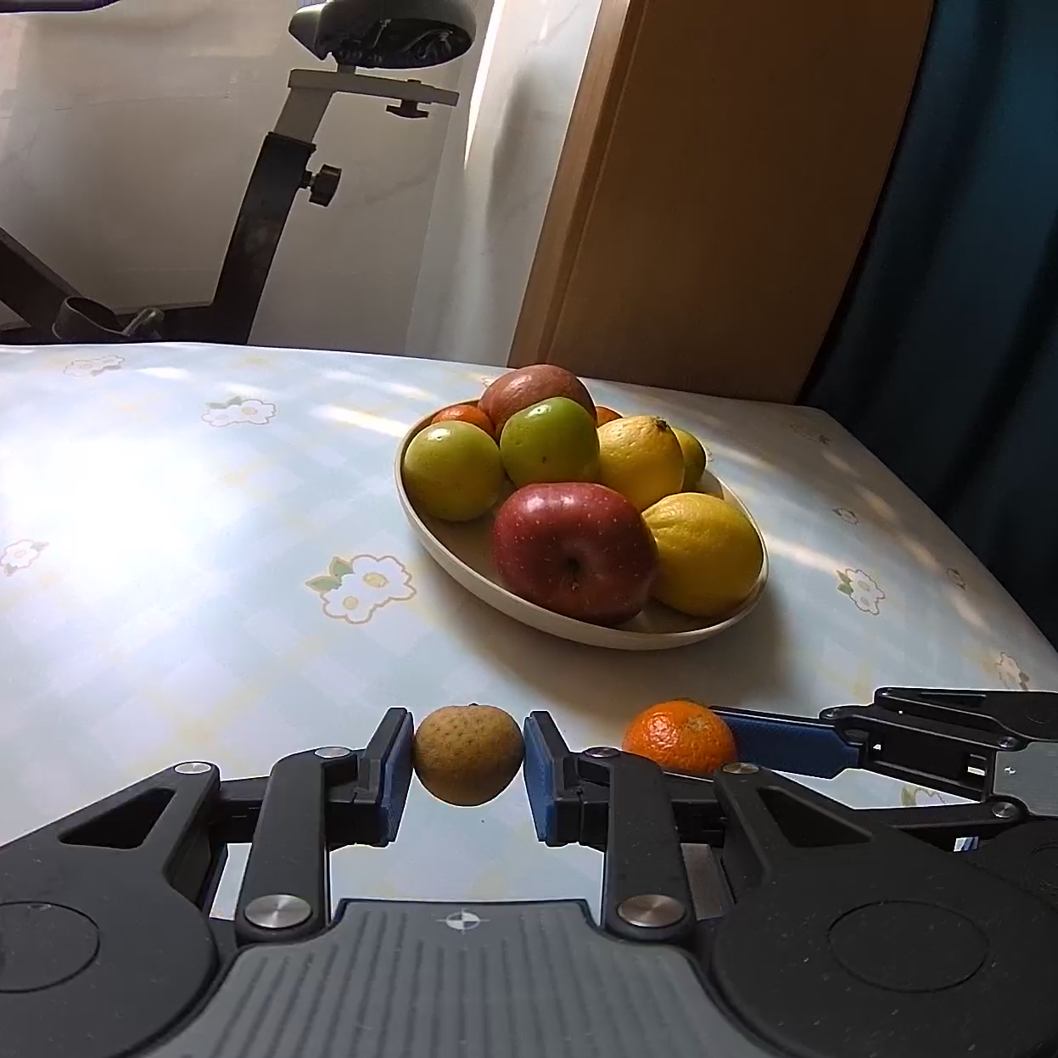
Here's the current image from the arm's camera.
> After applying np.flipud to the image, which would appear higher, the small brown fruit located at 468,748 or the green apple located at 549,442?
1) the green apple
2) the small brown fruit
2)
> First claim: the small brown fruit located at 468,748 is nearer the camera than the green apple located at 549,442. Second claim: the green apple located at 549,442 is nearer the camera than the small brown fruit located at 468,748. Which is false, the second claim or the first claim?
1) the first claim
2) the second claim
2)
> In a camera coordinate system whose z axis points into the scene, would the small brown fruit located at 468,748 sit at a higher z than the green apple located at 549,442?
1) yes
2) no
2)
